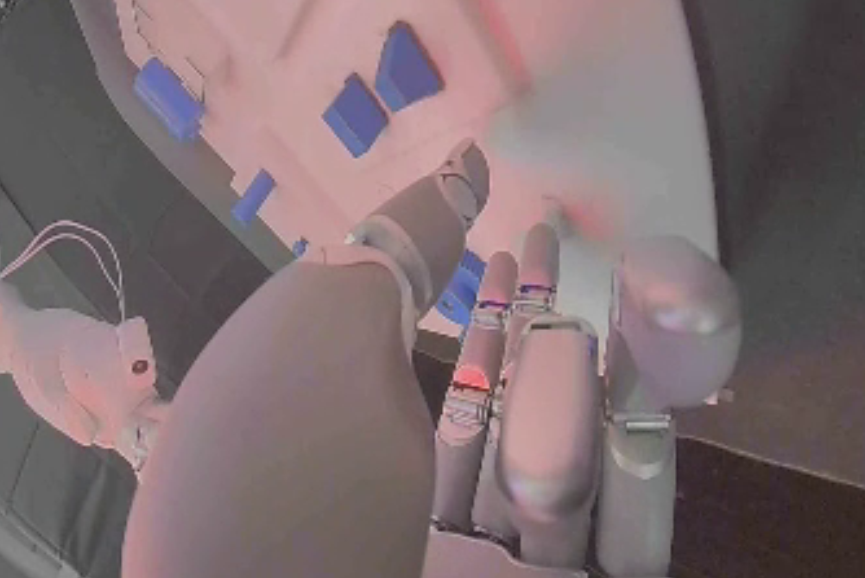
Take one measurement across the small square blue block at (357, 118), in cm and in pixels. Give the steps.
Real span ~ 2.1 cm
Edge pixels: (339, 96), (376, 139)
Span in pixels = sqrt((376 - 339)**2 + (139 - 96)**2) = 57 px
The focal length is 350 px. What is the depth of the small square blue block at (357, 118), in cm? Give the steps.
Distance from the camera = focal length * real span / span in pixels = 350 * 2.1 / 57 = 12.9 cm
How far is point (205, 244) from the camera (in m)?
1.140
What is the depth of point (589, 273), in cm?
15.3
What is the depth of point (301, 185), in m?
0.247
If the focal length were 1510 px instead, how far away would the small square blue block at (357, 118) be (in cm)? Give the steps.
Distance from the camera = focal length * real span / span in pixels = 1510 * 2.1 / 57 = 55.6 cm
